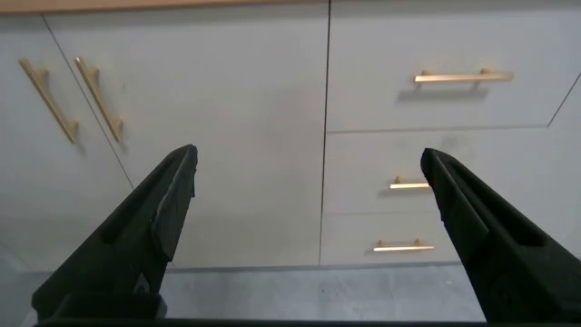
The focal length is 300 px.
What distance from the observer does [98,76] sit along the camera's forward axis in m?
0.408

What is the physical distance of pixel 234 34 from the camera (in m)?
0.371

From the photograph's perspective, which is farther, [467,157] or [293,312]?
[293,312]

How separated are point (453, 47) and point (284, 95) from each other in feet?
0.755

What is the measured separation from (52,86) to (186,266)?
1.564ft

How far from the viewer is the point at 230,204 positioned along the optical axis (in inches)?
22.63

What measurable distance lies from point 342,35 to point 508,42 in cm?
21.6

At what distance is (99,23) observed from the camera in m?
0.360

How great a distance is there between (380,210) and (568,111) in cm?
32.9

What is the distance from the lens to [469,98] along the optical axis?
1.413 feet

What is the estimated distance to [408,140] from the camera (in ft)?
1.562

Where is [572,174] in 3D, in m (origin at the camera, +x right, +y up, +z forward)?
(0.517, -0.023, 0.538)

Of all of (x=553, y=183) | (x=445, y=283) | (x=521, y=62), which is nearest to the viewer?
(x=521, y=62)

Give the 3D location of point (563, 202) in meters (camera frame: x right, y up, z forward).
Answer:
(0.545, -0.079, 0.585)

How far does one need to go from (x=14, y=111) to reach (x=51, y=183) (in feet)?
0.497

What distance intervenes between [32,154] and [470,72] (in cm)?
69.2

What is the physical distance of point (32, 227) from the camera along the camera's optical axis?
617 mm

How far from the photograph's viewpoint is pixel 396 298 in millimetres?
743

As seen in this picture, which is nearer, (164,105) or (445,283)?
(164,105)

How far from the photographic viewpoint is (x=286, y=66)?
0.398 metres

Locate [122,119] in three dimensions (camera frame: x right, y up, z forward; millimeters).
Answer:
(-256, 66, 453)

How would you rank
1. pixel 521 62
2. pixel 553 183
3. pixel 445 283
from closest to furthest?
pixel 521 62, pixel 553 183, pixel 445 283

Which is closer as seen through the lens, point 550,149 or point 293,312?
point 550,149
